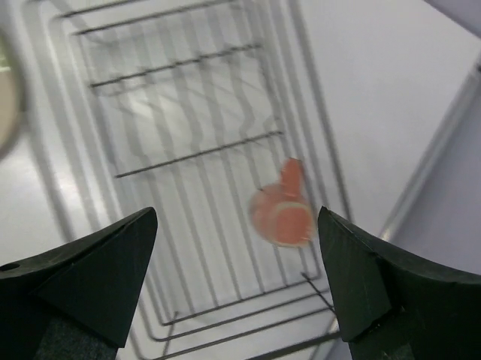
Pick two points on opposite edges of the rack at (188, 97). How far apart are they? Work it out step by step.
Real size ≈ 32.2 cm
Edge pixels: (81, 190), (325, 120)
Size in pixels = √((325 - 81)² + (190 - 120)²) = 254 px
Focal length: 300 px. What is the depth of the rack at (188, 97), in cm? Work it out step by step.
Distance = focal length · real size / size in pixels = 300 · 32.2 / 254 = 38.0 cm
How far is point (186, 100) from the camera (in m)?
0.370
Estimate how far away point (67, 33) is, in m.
0.354
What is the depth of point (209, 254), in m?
0.381
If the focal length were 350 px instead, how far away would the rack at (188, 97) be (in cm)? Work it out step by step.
Distance = focal length · real size / size in pixels = 350 · 32.2 / 254 = 44.4 cm
